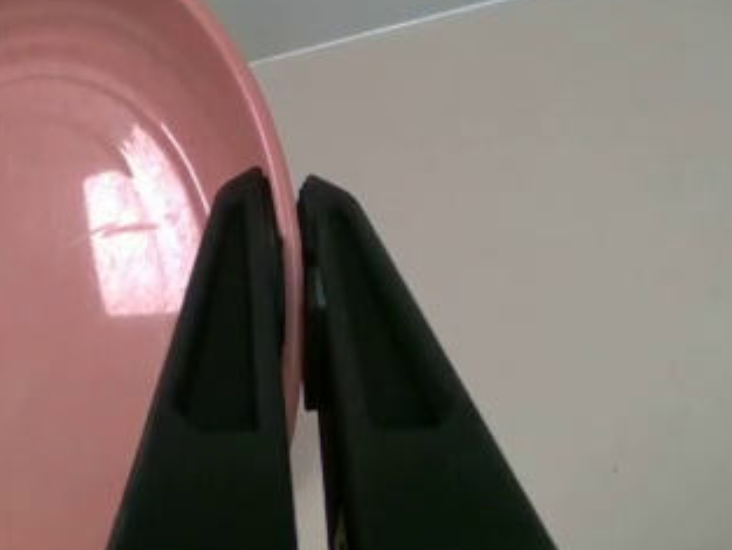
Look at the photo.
Point (578, 80) closer than point (57, 92)? True or false? False.
Estimate depth: point (64, 104). Use centimeters. Roughly is fine. Tell me briefly. The camera sees point (64, 104) at a depth of 16 cm.
nearer the camera? point (169, 305) or point (684, 354)
Tell me briefly. From the camera's viewpoint, the closer of point (169, 305) and point (684, 354) is point (169, 305).
Which of the two, point (300, 43) or point (127, 361), is further from the camera? Tell me briefly. Of point (300, 43) and point (127, 361), the one sitting further away is point (300, 43).
